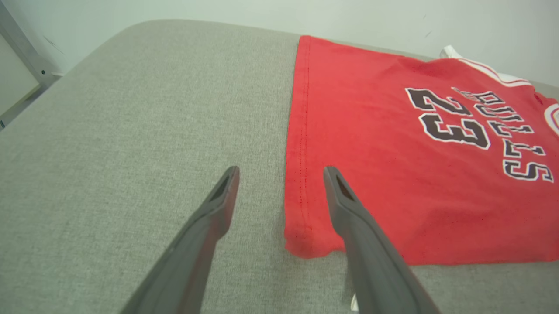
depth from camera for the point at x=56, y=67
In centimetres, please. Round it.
I'd say 63 centimetres.
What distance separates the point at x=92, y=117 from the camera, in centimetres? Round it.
20 centimetres or so.
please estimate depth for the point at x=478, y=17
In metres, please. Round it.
I'd say 0.49 metres.
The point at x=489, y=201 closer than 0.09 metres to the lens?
no
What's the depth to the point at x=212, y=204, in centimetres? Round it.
Estimated at 8 centimetres.
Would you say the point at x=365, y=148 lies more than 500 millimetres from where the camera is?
no
